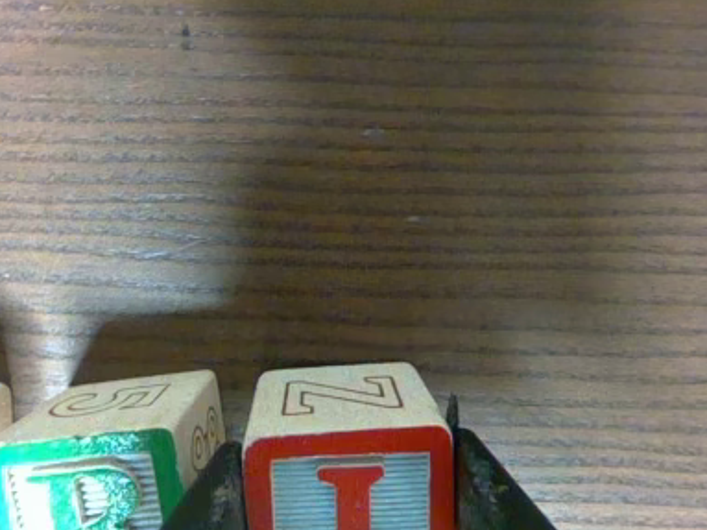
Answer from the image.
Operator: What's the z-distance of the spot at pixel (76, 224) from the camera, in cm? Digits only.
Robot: 11.3
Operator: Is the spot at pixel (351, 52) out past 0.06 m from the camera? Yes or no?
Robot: yes
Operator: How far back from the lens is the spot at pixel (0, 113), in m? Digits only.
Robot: 0.111
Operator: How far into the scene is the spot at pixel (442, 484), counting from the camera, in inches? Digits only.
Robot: 3.5
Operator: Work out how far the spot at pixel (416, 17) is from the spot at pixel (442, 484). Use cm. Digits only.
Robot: 8.1
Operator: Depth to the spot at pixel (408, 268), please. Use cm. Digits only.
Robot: 11.5
